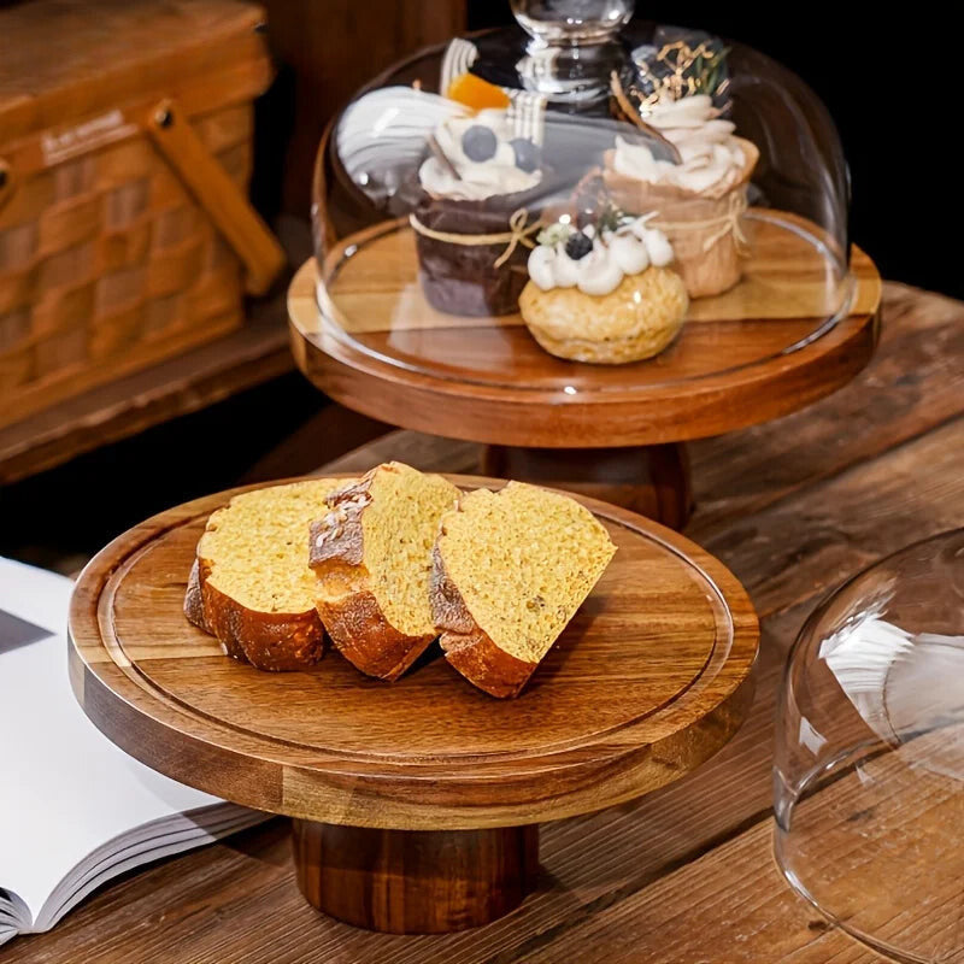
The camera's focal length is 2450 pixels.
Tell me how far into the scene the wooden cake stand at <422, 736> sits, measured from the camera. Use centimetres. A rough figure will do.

88 centimetres.

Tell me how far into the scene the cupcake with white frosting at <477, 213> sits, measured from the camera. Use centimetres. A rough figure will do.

121 centimetres.

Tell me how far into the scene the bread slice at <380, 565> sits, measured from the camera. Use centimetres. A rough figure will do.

92 centimetres.

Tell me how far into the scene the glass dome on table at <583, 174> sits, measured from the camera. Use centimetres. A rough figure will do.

120 centimetres.

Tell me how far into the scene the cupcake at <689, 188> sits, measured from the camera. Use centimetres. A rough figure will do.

122 centimetres.

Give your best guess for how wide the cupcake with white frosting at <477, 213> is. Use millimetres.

61 millimetres.

